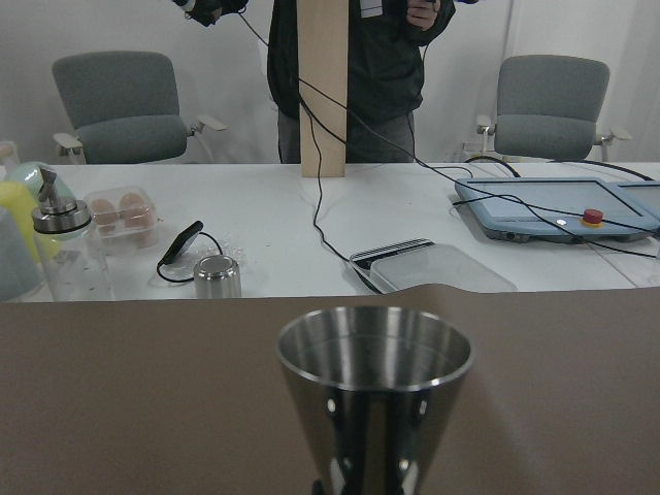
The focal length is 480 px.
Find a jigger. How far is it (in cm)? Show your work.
Position in the image: (363, 407)
Endpoints: (294, 400), (454, 400)
Apparent size = 454 - 294 = 160 px
Actual size ≈ 5.8 cm
Distance = focal length · actual size / apparent size = 480 · 5.8 / 160 = 17.4 cm
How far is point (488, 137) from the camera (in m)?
2.178
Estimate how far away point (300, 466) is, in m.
0.297
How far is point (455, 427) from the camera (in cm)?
32.7
